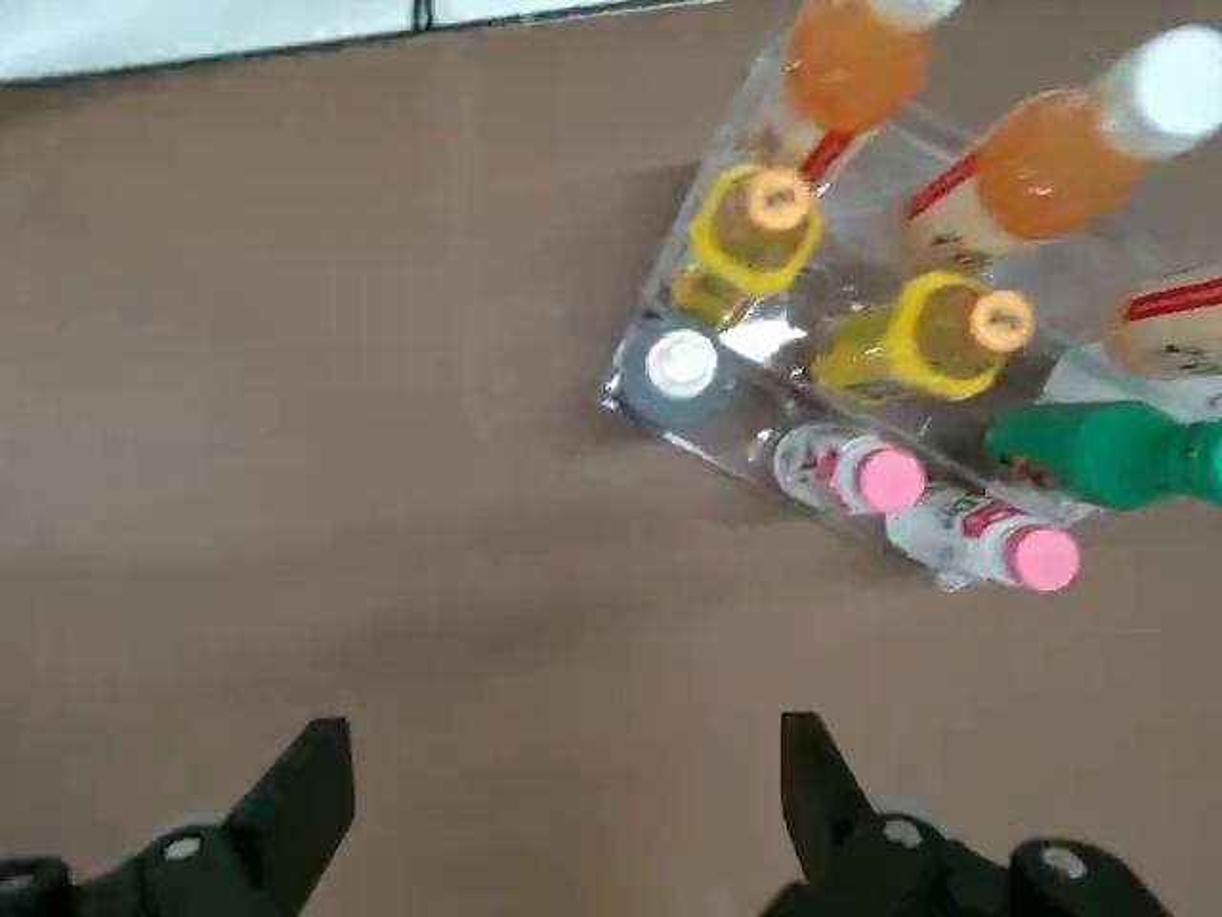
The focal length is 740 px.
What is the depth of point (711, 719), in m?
0.657
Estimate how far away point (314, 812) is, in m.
0.124
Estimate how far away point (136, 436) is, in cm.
64.5
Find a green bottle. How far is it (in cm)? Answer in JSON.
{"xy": [1117, 453], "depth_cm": 41.8}
